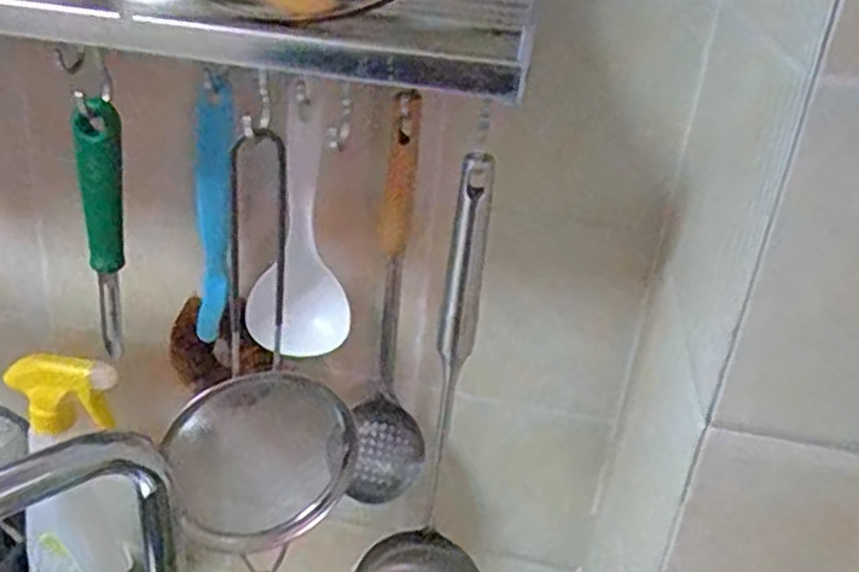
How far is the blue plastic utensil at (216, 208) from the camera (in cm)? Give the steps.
Edges: (214, 74), (214, 343)
True span parallel to the image plane ~ 18.0 cm
Apparent span = 343 - 74 = 269 px
Focal length ~ 830 px
Depth = focal length * true span / apparent span = 830 * 18.0 / 269 = 55.5 cm
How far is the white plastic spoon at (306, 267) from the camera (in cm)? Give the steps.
Edges: (297, 82), (297, 359)
True span parallel to the image plane ~ 18.2 cm
Apparent span = 359 - 82 = 277 px
Depth = focal length * true span / apparent span = 830 * 18.2 / 277 = 54.5 cm
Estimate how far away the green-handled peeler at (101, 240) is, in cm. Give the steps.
Edges: (94, 94), (109, 359)
True span parallel to the image plane ~ 16.0 cm
Apparent span = sqrt((109 - 94)**2 + (359 - 94)**2) = 265 px
Depth = focal length * true span / apparent span = 830 * 16.0 / 265 = 50.1 cm
